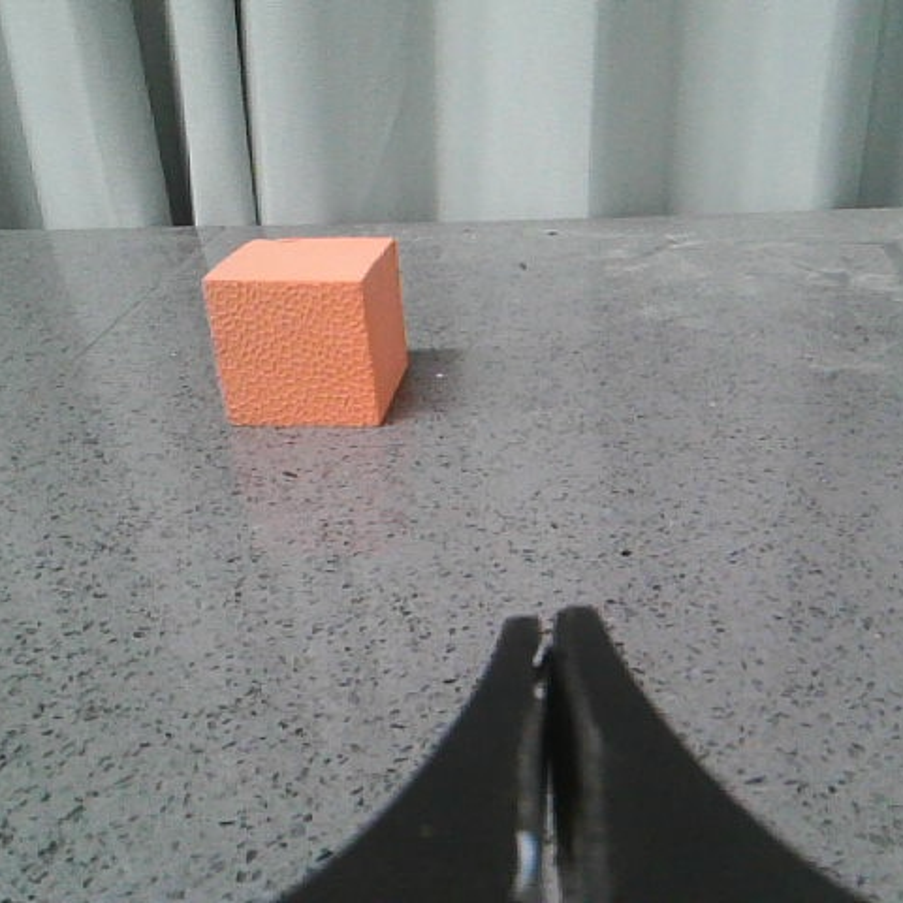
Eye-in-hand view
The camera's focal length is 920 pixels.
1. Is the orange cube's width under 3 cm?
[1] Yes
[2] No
2
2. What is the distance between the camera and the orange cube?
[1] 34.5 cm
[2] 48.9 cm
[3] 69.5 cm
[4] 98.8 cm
1
